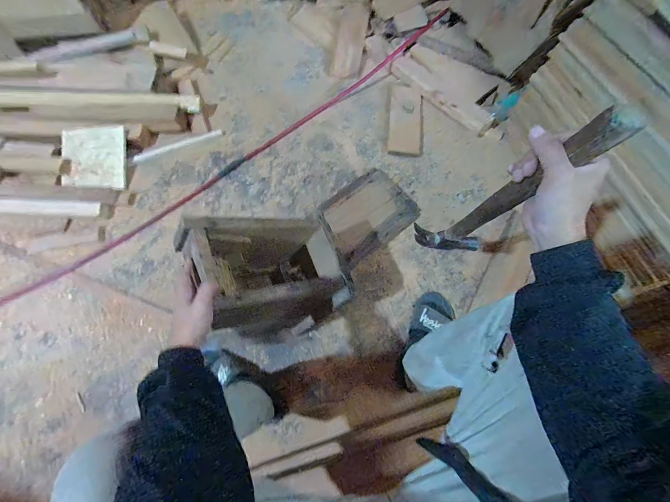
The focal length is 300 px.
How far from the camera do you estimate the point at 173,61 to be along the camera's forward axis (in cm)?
109.8

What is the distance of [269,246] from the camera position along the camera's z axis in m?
0.68

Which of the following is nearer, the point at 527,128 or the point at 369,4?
the point at 527,128

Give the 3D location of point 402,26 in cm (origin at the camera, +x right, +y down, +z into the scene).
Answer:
(24.1, -80.2, 108.0)

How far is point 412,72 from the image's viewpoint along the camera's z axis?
1.08 meters

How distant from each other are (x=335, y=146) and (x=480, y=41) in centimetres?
59.6

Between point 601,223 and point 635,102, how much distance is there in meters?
0.28

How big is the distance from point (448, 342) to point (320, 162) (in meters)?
0.67

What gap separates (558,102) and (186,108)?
3.604 ft

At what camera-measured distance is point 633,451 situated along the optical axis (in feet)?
0.89

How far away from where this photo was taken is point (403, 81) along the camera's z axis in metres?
1.08

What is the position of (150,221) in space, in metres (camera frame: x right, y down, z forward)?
(-0.541, -0.086, 0.890)

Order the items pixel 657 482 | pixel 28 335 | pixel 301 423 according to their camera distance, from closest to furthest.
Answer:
pixel 657 482
pixel 301 423
pixel 28 335

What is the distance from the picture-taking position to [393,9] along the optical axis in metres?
1.11

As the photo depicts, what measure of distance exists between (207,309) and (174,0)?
1446 millimetres

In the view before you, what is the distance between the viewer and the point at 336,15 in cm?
116.9

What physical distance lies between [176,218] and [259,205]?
0.24m

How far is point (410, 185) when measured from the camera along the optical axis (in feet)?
3.06

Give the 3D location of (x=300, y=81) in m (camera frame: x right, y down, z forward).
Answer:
(-0.123, -0.610, 1.089)

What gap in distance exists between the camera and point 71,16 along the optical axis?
99.1 cm

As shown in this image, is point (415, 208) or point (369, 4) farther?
point (369, 4)

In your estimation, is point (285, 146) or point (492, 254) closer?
point (492, 254)

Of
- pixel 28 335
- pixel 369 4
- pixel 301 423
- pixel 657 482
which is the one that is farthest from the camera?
pixel 369 4
